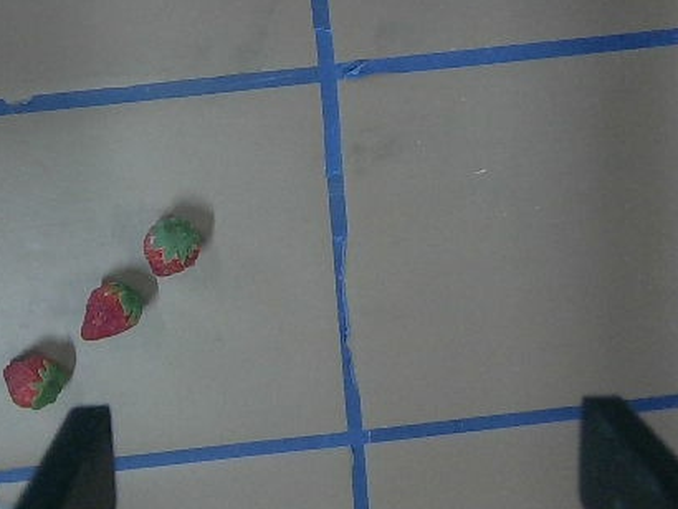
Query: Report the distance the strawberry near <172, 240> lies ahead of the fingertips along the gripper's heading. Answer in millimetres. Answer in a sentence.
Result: For the fingertips to be even with the strawberry near <172, 240>, the arm must advance 286 mm.
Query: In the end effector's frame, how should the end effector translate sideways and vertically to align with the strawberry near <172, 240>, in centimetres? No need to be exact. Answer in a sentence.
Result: The sideways and vertical offset from the gripper's axis to the strawberry near <172, 240> is 8 cm to the left and 3 cm down.
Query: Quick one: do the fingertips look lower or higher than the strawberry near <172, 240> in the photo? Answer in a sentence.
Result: The fingertips are lower in the photo.
